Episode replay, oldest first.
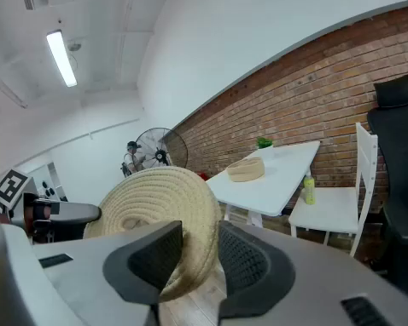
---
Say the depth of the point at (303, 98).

Measured from the camera, the point at (303, 98) is 0.76 m away.

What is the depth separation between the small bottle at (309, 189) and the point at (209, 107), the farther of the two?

The point at (209, 107) sits deeper in the scene than the small bottle at (309, 189), by 0.87 m.

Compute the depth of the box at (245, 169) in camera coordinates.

The range from the camera to the box at (245, 169) is 0.66 m.

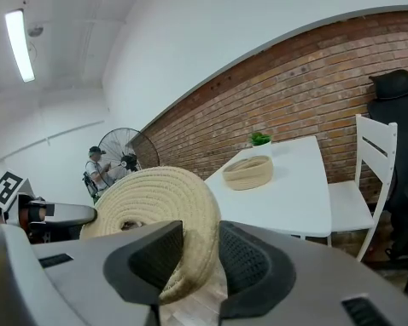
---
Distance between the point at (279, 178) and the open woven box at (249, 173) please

From the point at (279, 178) to the open woven box at (249, 173) it is 0.13 m.

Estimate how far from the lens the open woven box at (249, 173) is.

The distance between the lens and the open woven box at (249, 173) is 0.48 m.

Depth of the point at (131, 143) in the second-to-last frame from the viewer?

The point at (131, 143) in the second-to-last frame has a depth from the camera of 2.37 m.

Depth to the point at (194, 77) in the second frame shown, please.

The point at (194, 77) in the second frame shown lies at roughly 0.98 m from the camera.

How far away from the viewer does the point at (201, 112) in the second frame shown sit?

From where the picture was taken, the point at (201, 112) in the second frame shown is about 1.25 m away.

